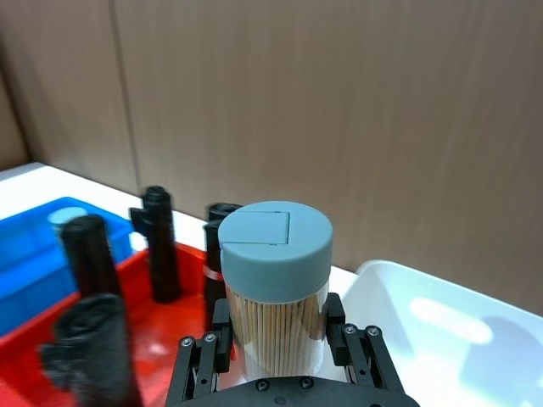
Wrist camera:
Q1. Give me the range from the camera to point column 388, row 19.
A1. I'd estimate 37.6cm.

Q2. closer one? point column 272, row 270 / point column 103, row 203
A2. I'd say point column 272, row 270.

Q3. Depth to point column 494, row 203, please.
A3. Roughly 39.8cm from the viewpoint.

